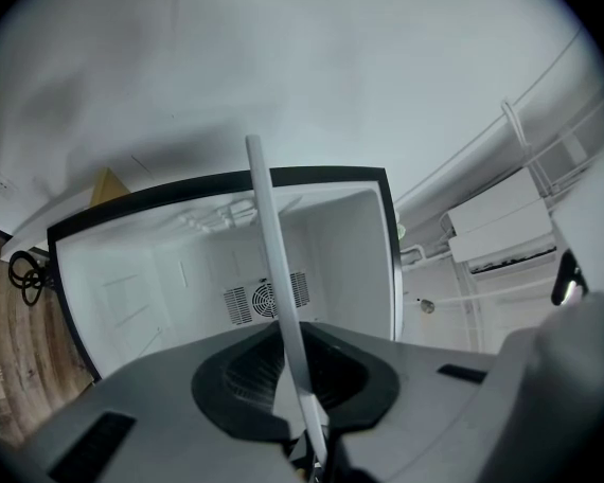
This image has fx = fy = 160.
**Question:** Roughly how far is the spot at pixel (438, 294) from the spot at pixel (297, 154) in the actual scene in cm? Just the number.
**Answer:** 301.3

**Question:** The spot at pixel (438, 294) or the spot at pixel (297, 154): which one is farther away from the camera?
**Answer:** spot at pixel (438, 294)

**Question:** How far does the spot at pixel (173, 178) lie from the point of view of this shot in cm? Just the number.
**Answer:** 32.9

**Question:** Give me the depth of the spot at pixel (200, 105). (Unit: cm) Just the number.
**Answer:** 20.1

